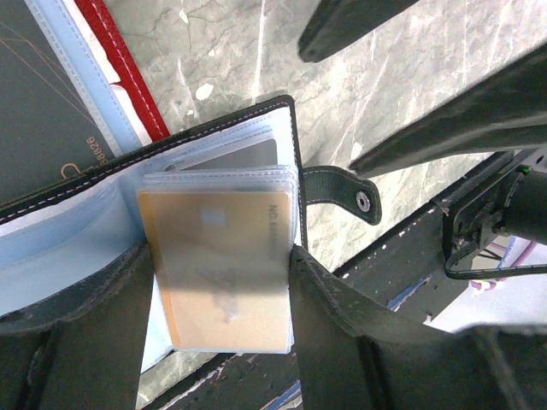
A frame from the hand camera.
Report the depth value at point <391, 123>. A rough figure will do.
9 in from the camera.
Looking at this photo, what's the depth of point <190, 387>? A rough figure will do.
The camera is 8 in from point <190, 387>.
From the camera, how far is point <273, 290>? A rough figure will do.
Looks like 6 in.
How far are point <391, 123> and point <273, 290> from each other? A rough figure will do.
approx 6 in
